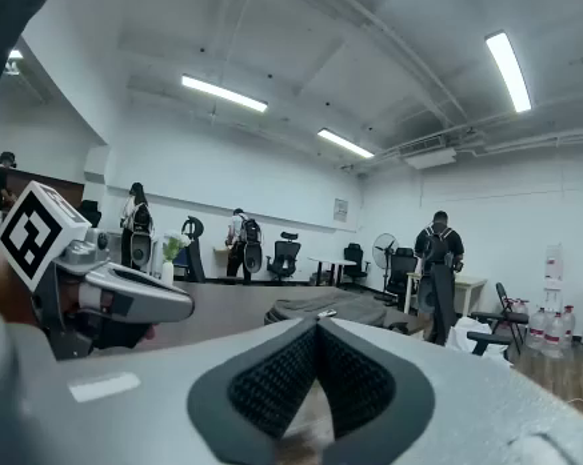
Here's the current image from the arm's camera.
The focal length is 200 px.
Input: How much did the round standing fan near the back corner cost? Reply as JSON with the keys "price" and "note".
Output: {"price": null, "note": "The price can't be told from the photo."}
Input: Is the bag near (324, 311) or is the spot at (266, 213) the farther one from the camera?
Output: The spot at (266, 213).
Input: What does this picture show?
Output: A wide-angle view past a gripper's dark jaws shows a white-walled room where several people wearing backpack-like gear stand near tables and office chairs.
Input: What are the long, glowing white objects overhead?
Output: Ceiling lights
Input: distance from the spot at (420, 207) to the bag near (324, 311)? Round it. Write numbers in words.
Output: Twelve feet.
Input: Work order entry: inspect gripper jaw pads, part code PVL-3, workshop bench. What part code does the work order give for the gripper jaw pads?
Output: The part code given is PVL-3.
